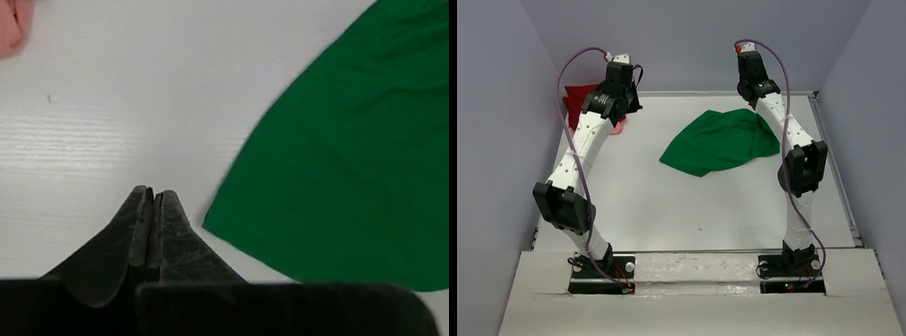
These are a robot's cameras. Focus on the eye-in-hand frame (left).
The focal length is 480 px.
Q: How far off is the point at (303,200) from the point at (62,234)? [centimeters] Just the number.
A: 21.6
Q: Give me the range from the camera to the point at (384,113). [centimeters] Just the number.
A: 45.9
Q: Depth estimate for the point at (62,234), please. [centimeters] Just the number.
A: 40.5
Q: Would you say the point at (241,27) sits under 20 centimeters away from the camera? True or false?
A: false
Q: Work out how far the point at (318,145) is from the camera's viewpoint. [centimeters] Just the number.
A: 44.7
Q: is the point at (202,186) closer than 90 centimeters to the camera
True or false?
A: true
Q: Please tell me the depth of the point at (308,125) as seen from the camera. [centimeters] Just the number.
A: 44.5
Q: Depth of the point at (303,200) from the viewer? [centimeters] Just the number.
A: 44.3
